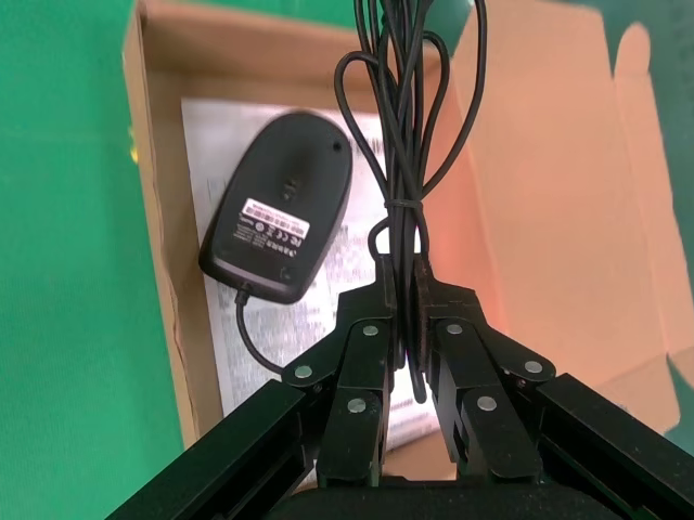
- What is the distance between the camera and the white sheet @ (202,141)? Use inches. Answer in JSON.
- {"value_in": 10.1}
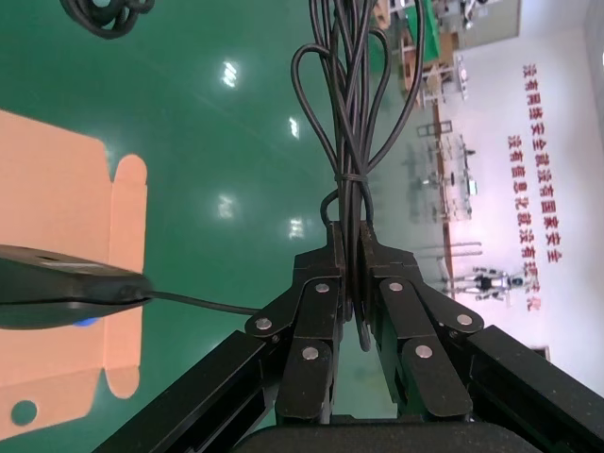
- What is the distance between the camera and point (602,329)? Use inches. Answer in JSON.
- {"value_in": 166.2}
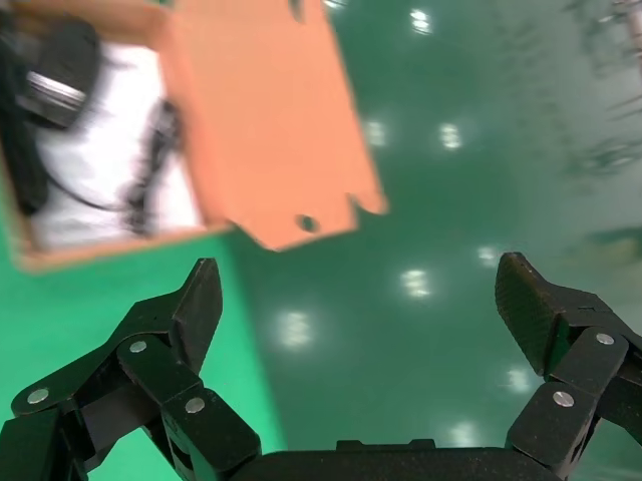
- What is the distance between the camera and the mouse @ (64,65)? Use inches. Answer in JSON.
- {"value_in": 15.9}
